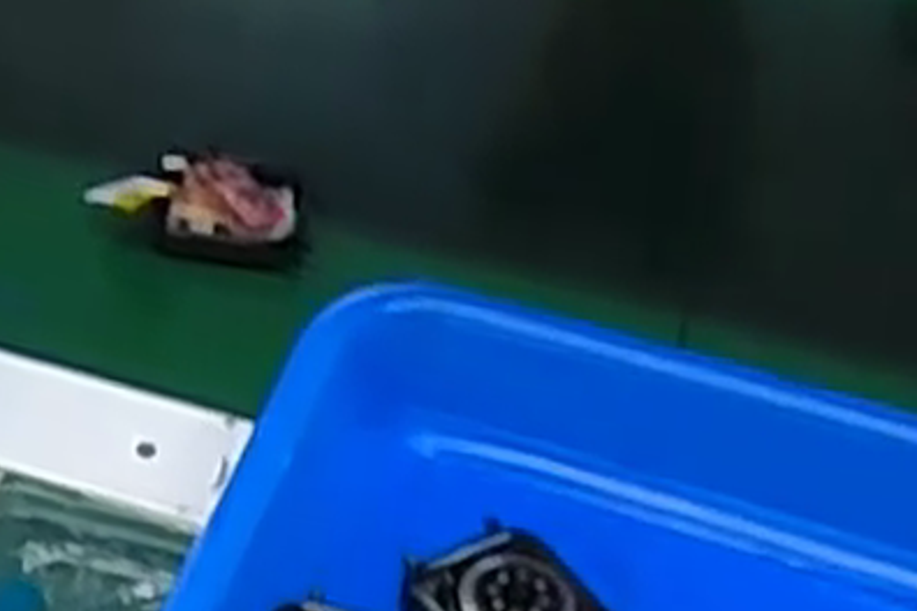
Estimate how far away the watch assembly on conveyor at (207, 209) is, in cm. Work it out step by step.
Edges: (84, 190), (305, 224)
Physical size ≈ 6.2 cm
Size in pixels = √((305 - 84)² + (224 - 190)²) = 224 px
Focal length ≈ 1830 px
Distance = focal length · physical size / size in pixels = 1830 · 6.2 / 224 = 50.7 cm
